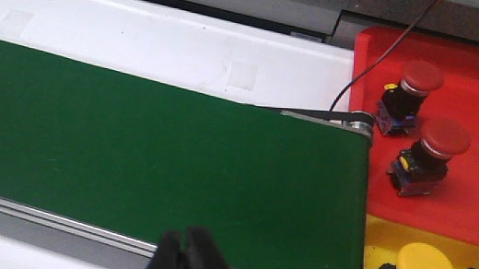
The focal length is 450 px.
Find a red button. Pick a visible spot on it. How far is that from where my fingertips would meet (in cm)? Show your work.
Where the fingertips would meet: pixel (192, 265), depth ≈ 11.7 cm
Red button: pixel (422, 76), depth ≈ 41.5 cm
Ahead = object depth - fingertip depth = 41.5 - 11.7 = 29.8 cm
Right of the fingertips ≈ 21.6 cm
Down from the fingertips ≈ -9.1 cm
Total distance = √(ahead² + right² + down²) = √(29.8² + 21.6² + (-9.1)²) = 37.9 cm
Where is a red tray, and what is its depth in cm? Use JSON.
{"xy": [447, 212], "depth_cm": 41.7}
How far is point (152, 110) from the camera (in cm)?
38.2
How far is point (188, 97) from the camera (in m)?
0.393
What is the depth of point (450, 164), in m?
0.450
